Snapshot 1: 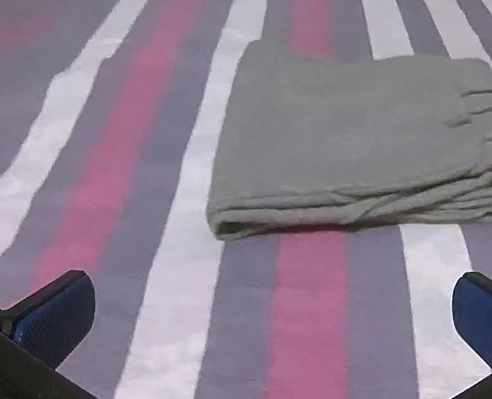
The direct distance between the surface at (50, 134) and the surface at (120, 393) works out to 0.354 meters.
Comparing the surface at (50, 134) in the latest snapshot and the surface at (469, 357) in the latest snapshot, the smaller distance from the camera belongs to the surface at (469, 357) in the latest snapshot.
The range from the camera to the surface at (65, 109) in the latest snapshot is 0.645 meters.
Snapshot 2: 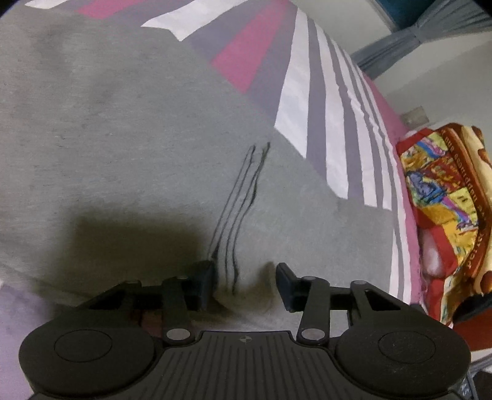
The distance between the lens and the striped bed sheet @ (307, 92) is 0.351 meters.
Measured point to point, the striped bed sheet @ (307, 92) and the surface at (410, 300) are 0.535 meters apart.
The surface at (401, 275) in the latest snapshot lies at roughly 0.401 meters from the camera.
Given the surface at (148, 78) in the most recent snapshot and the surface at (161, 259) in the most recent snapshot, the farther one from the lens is the surface at (148, 78) in the most recent snapshot.
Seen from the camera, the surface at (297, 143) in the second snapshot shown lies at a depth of 0.272 meters.
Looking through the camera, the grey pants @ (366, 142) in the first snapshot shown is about 0.543 meters away.
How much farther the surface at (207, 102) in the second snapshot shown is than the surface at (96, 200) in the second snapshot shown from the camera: 0.075 meters.
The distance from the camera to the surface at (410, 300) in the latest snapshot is 0.430 meters.
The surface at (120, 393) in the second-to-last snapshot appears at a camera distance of 0.365 meters.
